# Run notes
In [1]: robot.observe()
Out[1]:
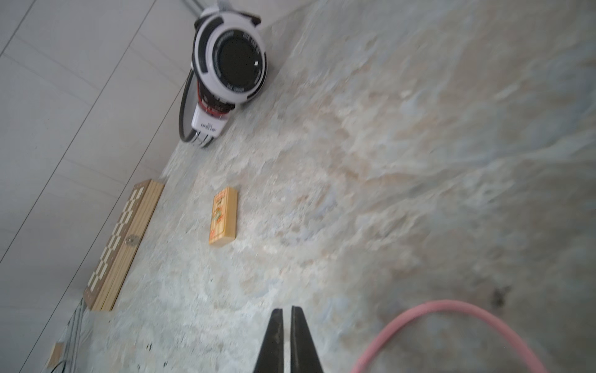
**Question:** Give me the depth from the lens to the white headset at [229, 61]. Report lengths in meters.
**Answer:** I'd say 0.267 m.

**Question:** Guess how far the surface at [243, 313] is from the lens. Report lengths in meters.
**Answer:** It's about 0.173 m away.

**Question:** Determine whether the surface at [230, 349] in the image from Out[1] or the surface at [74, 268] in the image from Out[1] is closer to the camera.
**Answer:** Closer: the surface at [230, 349] in the image from Out[1]

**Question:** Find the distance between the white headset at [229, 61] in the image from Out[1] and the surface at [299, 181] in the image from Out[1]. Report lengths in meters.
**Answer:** They're about 0.189 m apart.

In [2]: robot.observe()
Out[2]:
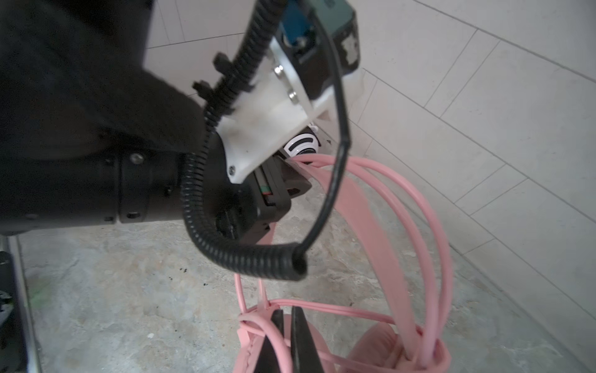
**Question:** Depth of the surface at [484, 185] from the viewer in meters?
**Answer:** Around 0.417 m.

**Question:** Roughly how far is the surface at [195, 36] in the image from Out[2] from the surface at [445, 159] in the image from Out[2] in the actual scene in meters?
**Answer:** I'd say 0.654 m.

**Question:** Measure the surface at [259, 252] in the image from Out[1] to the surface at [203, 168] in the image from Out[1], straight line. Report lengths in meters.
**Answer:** 0.221 m or so.

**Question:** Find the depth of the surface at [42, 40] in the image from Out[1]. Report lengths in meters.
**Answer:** Looks like 0.401 m.

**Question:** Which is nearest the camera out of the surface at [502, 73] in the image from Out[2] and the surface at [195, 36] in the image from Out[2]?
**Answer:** That would be the surface at [502, 73] in the image from Out[2].

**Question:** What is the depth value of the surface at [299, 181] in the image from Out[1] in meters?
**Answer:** Maybe 0.190 m.

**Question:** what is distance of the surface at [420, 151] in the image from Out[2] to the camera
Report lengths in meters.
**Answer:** 0.485 m from the camera.

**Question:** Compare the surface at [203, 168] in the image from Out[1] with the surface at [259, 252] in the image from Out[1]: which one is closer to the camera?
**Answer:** The surface at [259, 252] in the image from Out[1] is closer.

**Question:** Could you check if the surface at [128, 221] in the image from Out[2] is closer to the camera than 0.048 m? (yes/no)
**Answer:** no

